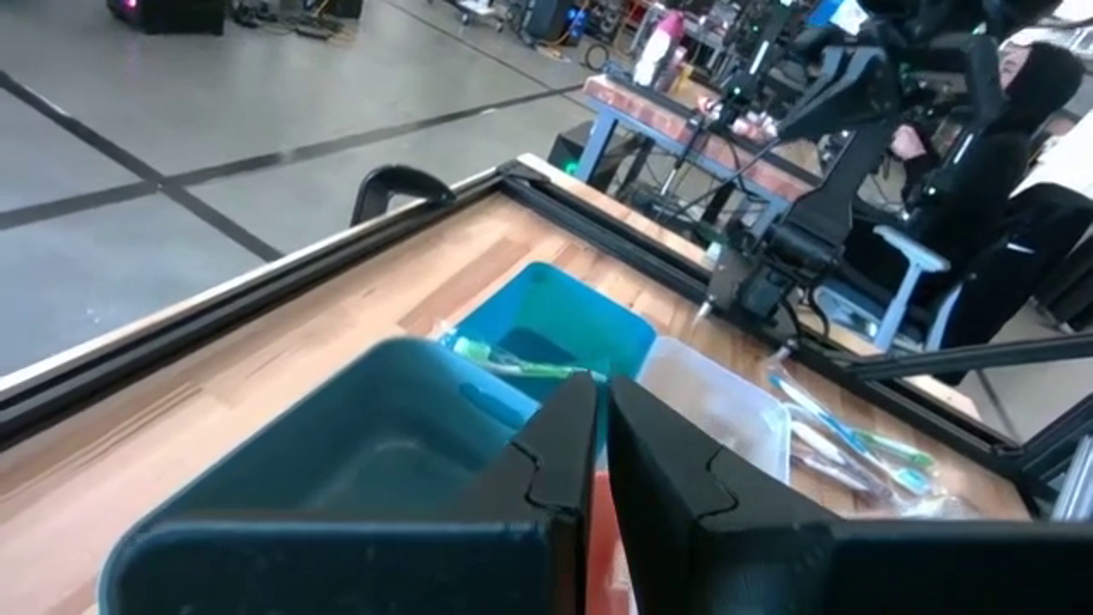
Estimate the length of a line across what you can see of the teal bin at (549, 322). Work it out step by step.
Real size: about 14.7 cm
Opposite edges: (492, 295), (645, 355)
Apparent size = sqrt((645 - 492)^2 + (355 - 295)^2) = 164 px
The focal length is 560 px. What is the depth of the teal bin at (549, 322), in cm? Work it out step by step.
Distance from the camera = focal length * real size / apparent size = 560 * 14.7 / 164 = 50.2 cm
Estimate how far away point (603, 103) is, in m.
1.709
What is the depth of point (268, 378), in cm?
37.3
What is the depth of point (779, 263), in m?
0.659
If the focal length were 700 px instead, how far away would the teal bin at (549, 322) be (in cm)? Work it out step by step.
Distance from the camera = focal length * real size / apparent size = 700 * 14.7 / 164 = 62.7 cm
